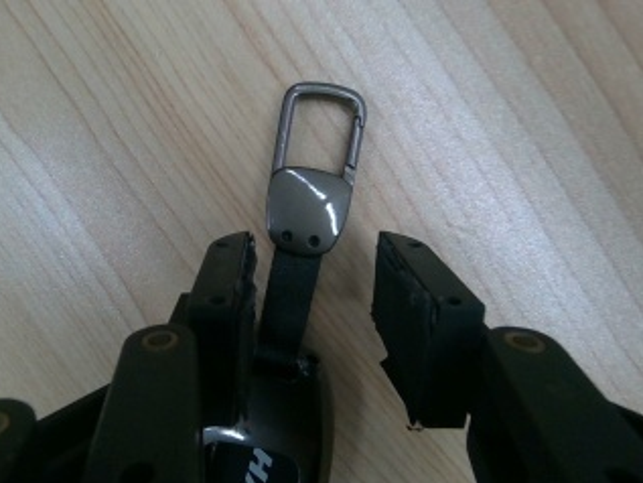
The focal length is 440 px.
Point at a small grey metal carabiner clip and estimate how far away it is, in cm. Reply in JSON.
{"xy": [309, 193], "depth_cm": 10.8}
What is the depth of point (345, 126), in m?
0.12
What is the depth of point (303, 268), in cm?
11.0
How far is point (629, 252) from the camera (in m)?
0.11
